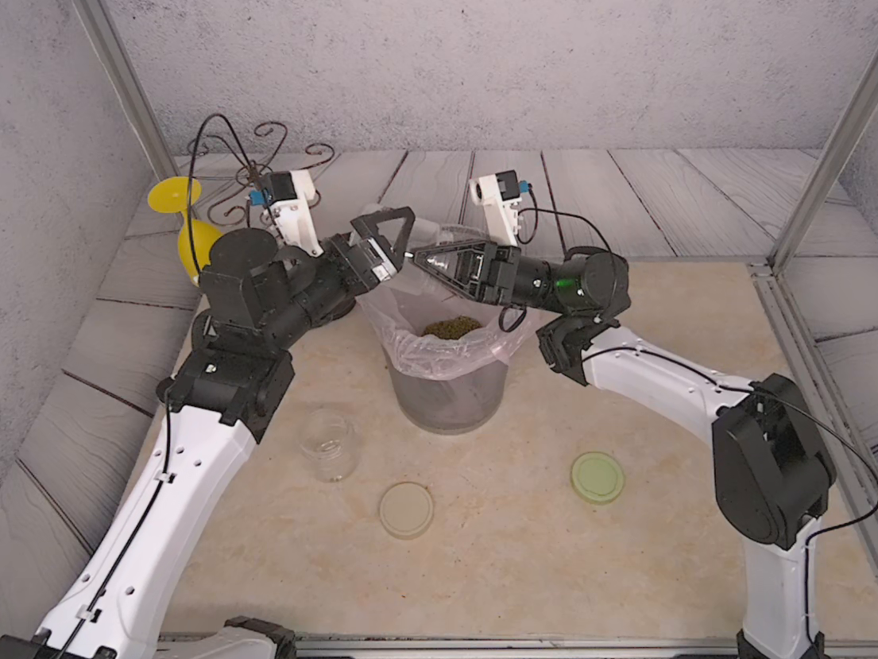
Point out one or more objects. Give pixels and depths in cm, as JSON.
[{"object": "green jar lid", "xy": [595, 475], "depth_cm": 92.6}, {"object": "glass jar with beige lid", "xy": [331, 452], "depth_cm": 86.7}, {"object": "pile of green mung beans", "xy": [461, 325], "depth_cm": 102.8}]
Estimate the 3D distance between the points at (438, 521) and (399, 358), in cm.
27.5
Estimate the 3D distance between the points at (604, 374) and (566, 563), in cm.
35.1
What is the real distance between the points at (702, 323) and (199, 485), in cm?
95.8
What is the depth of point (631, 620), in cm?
80.4
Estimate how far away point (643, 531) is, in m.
0.883
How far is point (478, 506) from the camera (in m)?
0.906
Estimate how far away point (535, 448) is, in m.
0.967
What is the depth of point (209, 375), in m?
0.504
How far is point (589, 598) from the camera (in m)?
0.819
